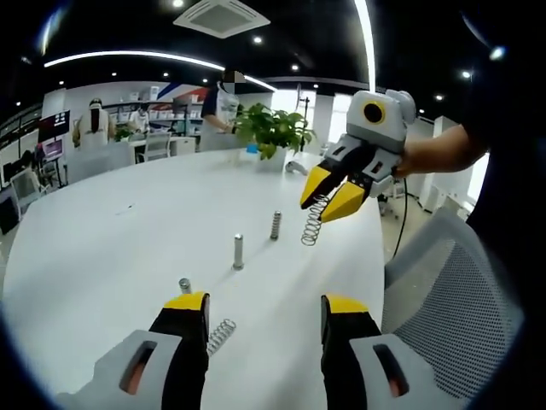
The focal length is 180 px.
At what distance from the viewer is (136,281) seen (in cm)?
19.3

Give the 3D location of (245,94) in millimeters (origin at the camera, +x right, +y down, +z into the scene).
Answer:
(-890, -3984, 5170)

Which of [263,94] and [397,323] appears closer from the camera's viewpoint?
[397,323]

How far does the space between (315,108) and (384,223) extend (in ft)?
12.876

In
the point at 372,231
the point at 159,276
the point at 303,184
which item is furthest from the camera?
the point at 303,184

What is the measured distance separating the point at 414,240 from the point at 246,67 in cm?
557.4

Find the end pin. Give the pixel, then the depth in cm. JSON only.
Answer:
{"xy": [275, 224], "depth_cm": 33.5}

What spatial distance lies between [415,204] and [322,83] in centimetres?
441.6

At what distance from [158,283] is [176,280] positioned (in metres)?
0.028

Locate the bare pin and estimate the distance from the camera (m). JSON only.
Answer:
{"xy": [239, 252], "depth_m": 0.252}

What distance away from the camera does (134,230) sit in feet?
0.979

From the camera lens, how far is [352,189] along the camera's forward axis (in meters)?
0.151

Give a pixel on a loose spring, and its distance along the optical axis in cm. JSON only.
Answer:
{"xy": [219, 336], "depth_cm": 15.7}

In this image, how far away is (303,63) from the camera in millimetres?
3371

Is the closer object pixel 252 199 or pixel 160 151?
pixel 252 199

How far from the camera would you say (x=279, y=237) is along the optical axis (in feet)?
1.161

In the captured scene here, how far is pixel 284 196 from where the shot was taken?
0.567 m

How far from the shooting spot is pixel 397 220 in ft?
8.952

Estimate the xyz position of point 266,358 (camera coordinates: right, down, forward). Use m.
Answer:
(-0.005, 0.150, 0.141)

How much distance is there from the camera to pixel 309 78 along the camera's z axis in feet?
13.186
